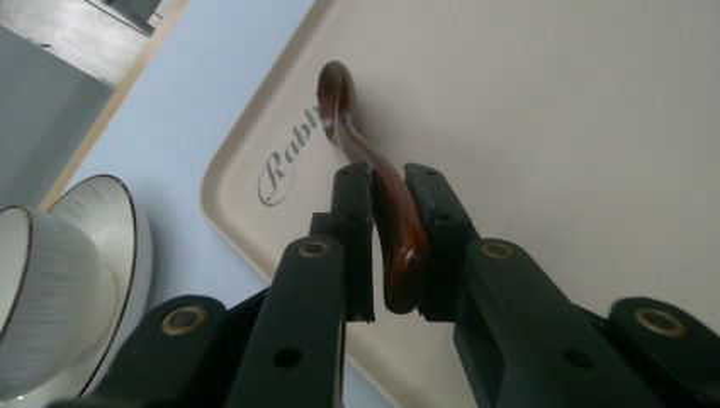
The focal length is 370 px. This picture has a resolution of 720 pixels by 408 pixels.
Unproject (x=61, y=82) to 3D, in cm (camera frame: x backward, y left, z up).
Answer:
(-140.3, 114.5, 46.7)

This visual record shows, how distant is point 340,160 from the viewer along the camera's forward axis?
20.7 cm

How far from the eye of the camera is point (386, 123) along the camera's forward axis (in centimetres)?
20.0

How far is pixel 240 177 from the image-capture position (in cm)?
24.4

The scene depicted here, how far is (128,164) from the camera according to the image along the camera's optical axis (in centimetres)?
33.6

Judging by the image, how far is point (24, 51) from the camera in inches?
51.17

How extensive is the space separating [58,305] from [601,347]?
25.3 cm

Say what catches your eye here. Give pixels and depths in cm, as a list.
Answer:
- bowl (41, 288): 19.5 cm

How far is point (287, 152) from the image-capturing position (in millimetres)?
230

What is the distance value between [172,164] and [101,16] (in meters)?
3.40

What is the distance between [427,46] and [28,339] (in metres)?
0.26

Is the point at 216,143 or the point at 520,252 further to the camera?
the point at 216,143

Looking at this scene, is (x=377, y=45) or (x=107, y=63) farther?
(x=107, y=63)

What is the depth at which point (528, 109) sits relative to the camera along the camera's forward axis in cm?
16.3

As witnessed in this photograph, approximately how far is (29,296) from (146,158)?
160 mm

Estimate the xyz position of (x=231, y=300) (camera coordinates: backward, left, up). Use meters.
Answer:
(-0.214, 0.075, -0.056)

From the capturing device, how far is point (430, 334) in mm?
150

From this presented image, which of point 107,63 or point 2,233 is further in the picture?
point 107,63
